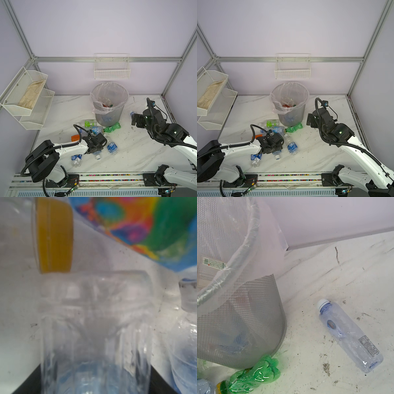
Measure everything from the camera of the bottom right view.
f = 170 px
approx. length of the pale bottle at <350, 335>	183 mm
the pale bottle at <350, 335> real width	56 mm
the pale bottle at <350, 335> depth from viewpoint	358 mm
